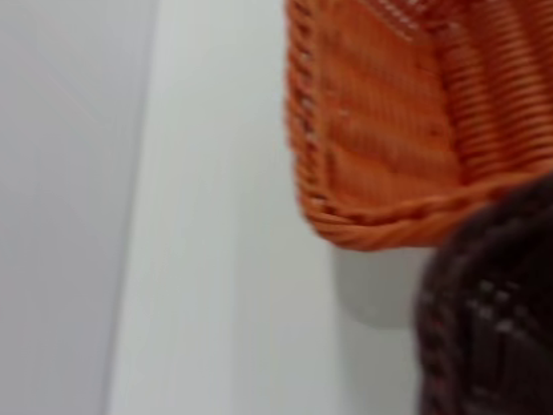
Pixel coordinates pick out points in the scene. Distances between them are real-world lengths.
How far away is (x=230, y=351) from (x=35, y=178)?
0.157m

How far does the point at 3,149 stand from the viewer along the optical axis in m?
0.470

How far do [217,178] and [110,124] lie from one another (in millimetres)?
87

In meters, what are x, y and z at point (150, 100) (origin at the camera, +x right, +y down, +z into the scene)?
(-0.091, -0.077, 0.585)

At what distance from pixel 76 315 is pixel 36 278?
36mm

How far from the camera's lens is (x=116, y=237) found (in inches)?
20.98

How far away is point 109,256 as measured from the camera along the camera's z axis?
0.526 meters

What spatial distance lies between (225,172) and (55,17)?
0.149 metres

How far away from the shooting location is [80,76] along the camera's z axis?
20.85 inches

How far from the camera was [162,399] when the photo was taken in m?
0.467

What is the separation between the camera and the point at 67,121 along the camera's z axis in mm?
513

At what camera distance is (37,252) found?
18.93 inches

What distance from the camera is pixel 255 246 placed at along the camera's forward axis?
1.555 ft

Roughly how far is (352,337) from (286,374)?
1.66 inches

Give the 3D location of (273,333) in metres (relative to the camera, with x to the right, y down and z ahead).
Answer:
(-0.002, 0.069, 0.441)

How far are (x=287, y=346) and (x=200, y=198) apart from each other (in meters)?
0.128

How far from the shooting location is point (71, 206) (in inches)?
19.86

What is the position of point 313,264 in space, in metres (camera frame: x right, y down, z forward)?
(0.020, 0.031, 0.446)
